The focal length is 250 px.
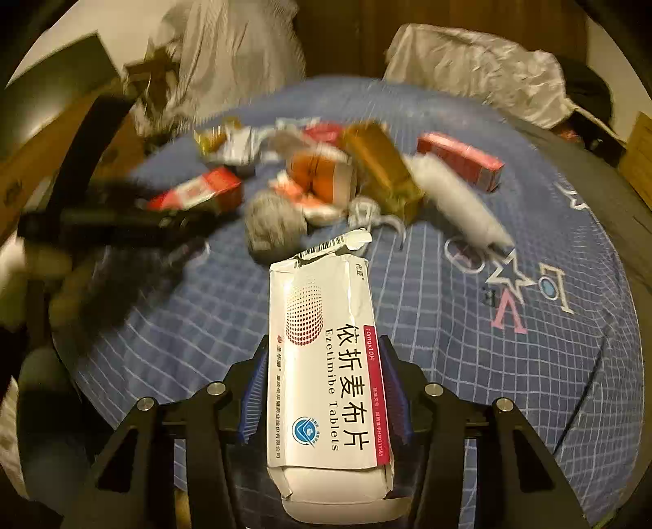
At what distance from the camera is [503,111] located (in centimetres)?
71.1

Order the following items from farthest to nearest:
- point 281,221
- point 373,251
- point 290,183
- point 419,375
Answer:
point 290,183 > point 373,251 > point 281,221 > point 419,375

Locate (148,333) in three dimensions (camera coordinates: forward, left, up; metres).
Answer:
(0.155, 0.134, -0.040)

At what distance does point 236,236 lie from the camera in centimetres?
21.0

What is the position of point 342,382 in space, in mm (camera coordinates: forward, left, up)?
(89, -6, -38)

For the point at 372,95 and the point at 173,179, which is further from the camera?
the point at 372,95

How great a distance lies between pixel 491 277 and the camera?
173mm

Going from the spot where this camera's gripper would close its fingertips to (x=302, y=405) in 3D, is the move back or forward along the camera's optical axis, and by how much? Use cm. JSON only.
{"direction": "back", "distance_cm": 4.3}

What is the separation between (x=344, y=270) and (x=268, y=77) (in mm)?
1727

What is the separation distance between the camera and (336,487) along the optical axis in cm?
6.6

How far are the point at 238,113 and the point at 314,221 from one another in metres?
0.523

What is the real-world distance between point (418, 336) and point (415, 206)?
11.2 cm

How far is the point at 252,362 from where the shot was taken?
0.094m

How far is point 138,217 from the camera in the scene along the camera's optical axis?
13.7cm

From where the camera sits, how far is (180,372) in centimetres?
13.7

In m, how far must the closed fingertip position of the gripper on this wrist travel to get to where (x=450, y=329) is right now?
0.082

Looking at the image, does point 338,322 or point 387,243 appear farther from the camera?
point 387,243

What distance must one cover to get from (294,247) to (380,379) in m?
0.117

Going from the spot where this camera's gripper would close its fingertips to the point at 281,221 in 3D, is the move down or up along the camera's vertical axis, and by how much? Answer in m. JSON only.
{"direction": "up", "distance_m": 0.077}

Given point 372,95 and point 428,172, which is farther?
point 372,95

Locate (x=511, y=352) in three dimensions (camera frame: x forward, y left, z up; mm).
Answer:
(132, -127, -49)

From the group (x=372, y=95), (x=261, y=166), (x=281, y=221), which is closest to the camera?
(x=281, y=221)

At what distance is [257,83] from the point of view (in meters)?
1.128

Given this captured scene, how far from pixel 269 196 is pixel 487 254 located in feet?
0.615

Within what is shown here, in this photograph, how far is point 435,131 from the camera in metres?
0.399

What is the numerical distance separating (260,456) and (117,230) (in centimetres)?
16.3

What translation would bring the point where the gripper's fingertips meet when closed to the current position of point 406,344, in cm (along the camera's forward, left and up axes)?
(1.3, -4.8, -0.2)
